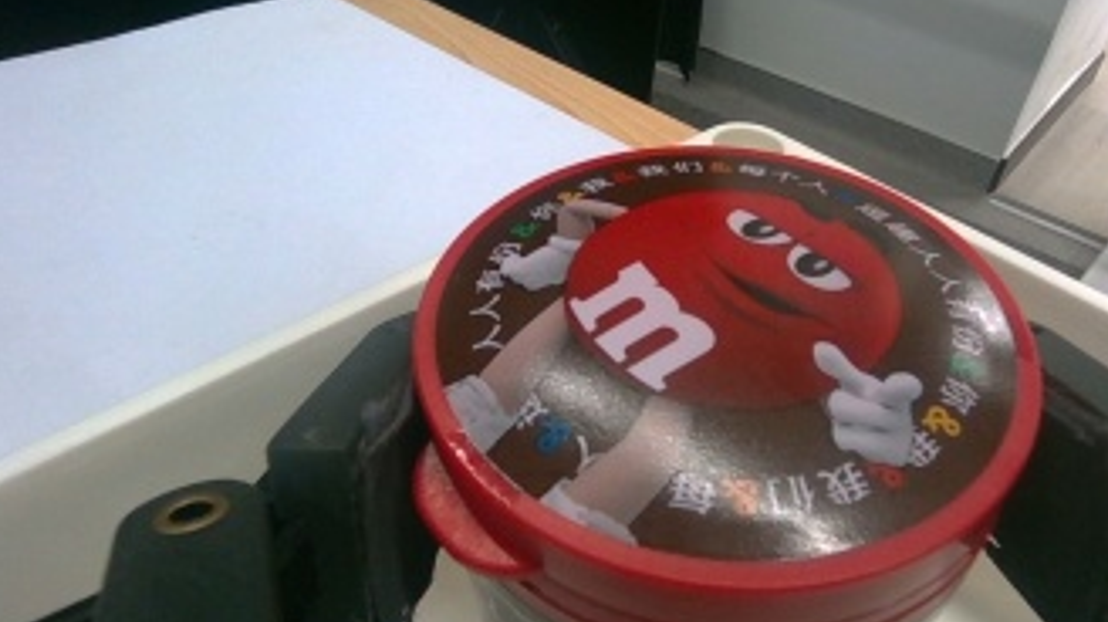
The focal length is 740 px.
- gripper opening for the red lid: 5.3cm
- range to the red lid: 5.8cm
